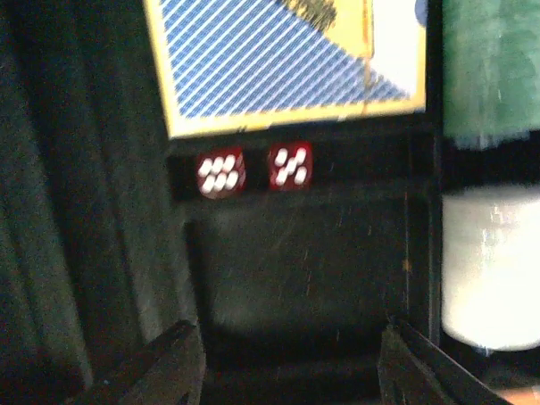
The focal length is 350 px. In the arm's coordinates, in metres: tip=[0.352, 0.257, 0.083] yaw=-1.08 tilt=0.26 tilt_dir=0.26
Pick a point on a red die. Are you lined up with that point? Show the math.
Red die: pixel (290, 161)
Spot straight below the gripper: (282, 263)
Offset right in the image ≈ 0.003 m
Offset up in the image ≈ 0.045 m
Image right, in the arm's axes = (cos(yaw), sin(yaw)) = (cos(-1.08), sin(-1.08)) = (0.471, -0.882)
Image up, in the arm's axes = (-sin(yaw), cos(yaw)) = (0.882, 0.471)
Move = offset right × image right + offset up × image up = 0.003 × (0.471, -0.882) + 0.045 × (0.882, 0.471) = (0.041, 0.019) m
Target = tip + move = (0.352, 0.257) + (0.041, 0.019) = (0.393, 0.276) m
Distance to move = √(0.041² + 0.019²) = 0.045 m
Lined up (within 0.02 m)? 0.045 ≥ 0.02, so no
